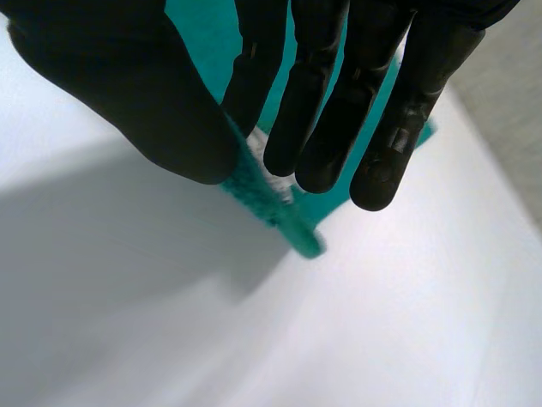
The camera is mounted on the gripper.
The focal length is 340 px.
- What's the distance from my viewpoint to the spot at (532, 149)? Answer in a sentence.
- From where the picture was taken, the spot at (532, 149) is about 0.528 m away.
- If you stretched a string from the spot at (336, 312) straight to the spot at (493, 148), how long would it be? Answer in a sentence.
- In the real scene, the spot at (336, 312) and the spot at (493, 148) are separated by 0.510 m, point to point.
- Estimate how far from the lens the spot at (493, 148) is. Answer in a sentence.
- As far as I can tell, the spot at (493, 148) is 0.560 m from the camera.
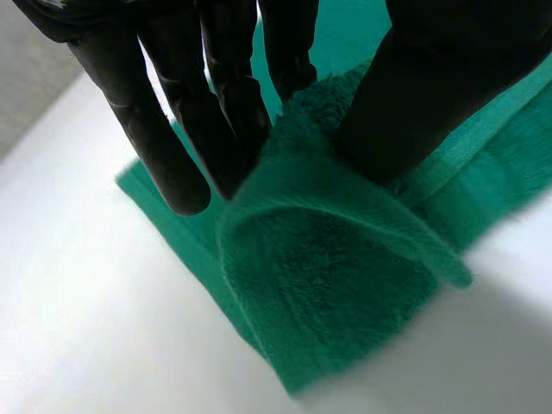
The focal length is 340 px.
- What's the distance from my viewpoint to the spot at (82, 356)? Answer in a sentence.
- From where the picture was taken, the spot at (82, 356) is about 0.223 m away.
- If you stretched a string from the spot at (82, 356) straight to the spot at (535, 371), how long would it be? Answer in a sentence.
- In the real scene, the spot at (82, 356) and the spot at (535, 371) are separated by 0.251 m, point to point.
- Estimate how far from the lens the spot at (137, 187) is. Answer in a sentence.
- As far as I can tell, the spot at (137, 187) is 0.280 m from the camera.
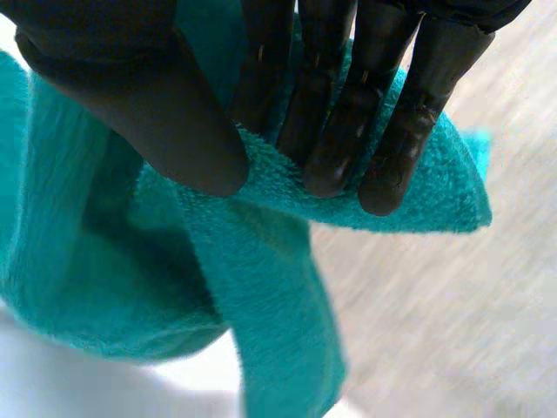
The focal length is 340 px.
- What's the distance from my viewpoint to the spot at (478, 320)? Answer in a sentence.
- From where the picture was taken, the spot at (478, 320) is about 0.525 m away.
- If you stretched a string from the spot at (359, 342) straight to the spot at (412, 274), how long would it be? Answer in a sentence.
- In the real scene, the spot at (359, 342) and the spot at (412, 274) are separated by 0.150 m, point to point.
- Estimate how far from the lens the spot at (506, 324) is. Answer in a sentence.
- As far as I can tell, the spot at (506, 324) is 0.507 m from the camera.
